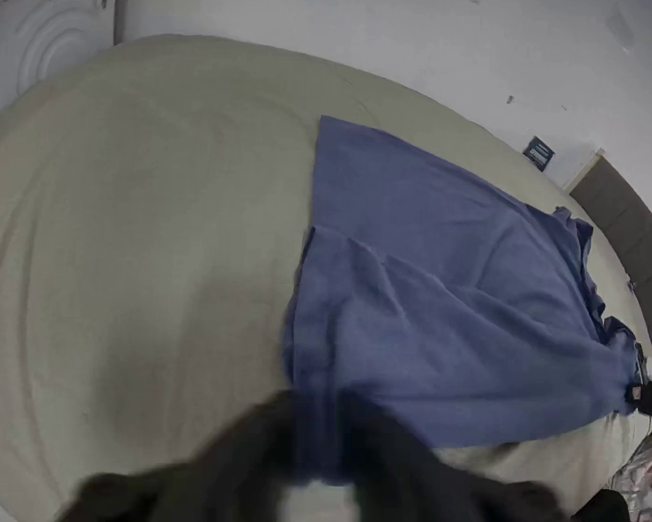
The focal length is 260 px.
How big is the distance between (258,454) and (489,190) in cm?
40.4

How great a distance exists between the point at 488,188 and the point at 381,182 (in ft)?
0.648

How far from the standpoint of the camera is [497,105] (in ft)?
2.729

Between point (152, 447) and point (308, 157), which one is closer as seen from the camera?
point (152, 447)

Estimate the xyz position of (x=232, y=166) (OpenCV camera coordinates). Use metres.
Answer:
(-0.078, -0.081, 0.206)

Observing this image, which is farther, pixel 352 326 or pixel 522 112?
pixel 522 112

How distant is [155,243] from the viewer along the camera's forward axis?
0.146 m

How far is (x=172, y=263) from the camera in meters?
0.142

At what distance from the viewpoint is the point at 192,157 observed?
0.201 m

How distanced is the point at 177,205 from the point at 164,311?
0.081 m

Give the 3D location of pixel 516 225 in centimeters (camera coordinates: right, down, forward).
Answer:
(26.2, -5.5, 30.2)

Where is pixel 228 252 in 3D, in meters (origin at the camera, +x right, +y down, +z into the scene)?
(-0.061, -0.006, 0.159)

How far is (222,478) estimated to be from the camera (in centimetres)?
4.8

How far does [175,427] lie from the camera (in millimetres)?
95

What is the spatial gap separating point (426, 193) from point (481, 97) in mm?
969

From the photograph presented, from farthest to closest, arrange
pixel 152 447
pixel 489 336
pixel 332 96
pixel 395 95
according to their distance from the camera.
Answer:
pixel 395 95 → pixel 332 96 → pixel 489 336 → pixel 152 447

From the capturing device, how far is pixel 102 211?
145 millimetres

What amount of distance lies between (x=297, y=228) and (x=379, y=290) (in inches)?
2.85

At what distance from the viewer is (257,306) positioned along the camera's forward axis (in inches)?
5.71

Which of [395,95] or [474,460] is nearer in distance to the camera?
[474,460]

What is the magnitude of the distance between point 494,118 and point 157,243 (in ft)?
4.117

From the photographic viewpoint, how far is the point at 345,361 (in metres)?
0.133

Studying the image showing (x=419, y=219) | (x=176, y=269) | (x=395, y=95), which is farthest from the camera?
(x=395, y=95)
